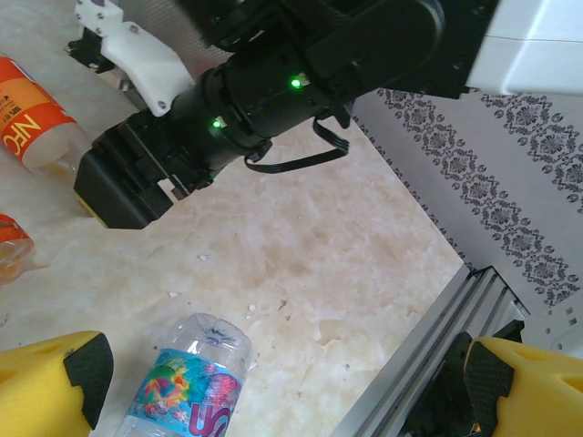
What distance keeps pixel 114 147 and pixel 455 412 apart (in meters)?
0.460

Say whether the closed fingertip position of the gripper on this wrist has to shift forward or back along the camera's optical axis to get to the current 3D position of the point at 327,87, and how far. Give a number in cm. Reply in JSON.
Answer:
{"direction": "forward", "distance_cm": 8.7}

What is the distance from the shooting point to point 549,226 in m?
0.597

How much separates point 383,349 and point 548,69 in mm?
358

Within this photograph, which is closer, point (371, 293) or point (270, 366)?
point (270, 366)

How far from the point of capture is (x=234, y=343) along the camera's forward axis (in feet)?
0.883

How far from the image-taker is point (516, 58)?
15.4 cm

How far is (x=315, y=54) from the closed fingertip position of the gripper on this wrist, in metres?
0.132

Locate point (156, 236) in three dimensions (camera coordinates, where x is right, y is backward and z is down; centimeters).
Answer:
(-12.9, -35.7, 1.5)

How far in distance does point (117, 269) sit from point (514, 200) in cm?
63.4

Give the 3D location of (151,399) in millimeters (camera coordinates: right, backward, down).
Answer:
(-87, -232, 116)

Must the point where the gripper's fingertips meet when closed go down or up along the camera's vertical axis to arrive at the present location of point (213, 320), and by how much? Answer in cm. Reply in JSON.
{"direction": "down", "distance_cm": 4.3}

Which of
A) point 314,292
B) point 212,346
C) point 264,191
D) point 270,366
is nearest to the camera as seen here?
point 212,346

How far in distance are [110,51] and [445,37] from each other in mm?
190

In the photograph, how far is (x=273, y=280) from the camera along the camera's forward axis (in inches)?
15.88

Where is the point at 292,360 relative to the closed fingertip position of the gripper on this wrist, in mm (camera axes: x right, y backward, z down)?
(7, -270, 108)

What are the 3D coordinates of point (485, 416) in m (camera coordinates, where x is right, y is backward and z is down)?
(0.048, -0.085, 0.047)

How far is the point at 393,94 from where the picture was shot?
70.7cm

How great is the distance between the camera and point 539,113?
1.841ft

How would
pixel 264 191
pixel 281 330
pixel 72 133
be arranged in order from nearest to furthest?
pixel 72 133, pixel 281 330, pixel 264 191

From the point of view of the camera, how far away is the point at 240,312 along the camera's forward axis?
1.189 ft

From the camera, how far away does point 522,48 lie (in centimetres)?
15.1

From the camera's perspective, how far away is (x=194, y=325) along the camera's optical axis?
268 mm

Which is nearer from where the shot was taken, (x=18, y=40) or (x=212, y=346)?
(x=212, y=346)

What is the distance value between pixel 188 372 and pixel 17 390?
194 mm

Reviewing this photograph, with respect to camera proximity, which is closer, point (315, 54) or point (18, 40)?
point (315, 54)
